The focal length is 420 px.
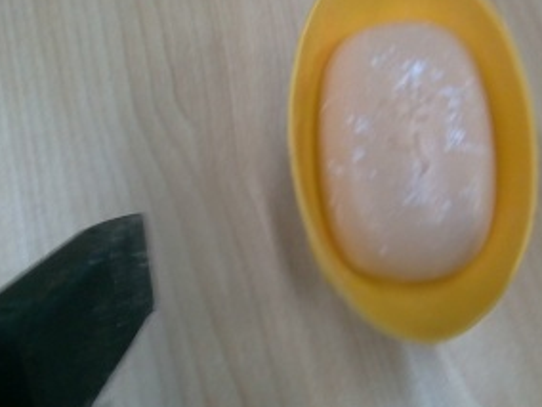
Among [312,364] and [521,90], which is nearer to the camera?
[521,90]

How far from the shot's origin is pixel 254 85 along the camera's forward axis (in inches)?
7.47

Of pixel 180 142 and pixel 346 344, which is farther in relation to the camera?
pixel 180 142

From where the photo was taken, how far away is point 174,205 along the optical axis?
0.181 m

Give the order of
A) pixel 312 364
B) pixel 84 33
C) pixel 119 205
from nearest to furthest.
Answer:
pixel 312 364
pixel 119 205
pixel 84 33

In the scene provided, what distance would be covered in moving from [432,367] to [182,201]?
0.402ft

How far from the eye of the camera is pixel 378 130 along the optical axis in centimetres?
12.9

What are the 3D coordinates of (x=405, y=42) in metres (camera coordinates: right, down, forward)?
(0.046, -0.054, 0.136)

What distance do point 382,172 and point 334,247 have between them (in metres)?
0.028

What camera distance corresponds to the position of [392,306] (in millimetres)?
124

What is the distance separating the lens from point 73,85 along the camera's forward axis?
197 mm

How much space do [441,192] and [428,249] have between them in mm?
18

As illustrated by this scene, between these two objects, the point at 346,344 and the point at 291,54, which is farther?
the point at 291,54

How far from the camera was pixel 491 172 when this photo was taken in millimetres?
126

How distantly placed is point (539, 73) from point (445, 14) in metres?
0.074

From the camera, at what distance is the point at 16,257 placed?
18.2 centimetres

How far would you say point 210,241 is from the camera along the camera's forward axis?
0.578 feet

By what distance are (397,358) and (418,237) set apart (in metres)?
0.061

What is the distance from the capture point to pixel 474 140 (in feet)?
0.412

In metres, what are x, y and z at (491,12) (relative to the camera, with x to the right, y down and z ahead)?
(0.074, -0.064, 0.131)

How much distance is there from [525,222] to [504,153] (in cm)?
2.4

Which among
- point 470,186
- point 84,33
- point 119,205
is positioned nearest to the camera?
point 470,186

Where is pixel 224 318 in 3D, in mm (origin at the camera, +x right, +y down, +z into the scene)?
(-18, 46, 169)
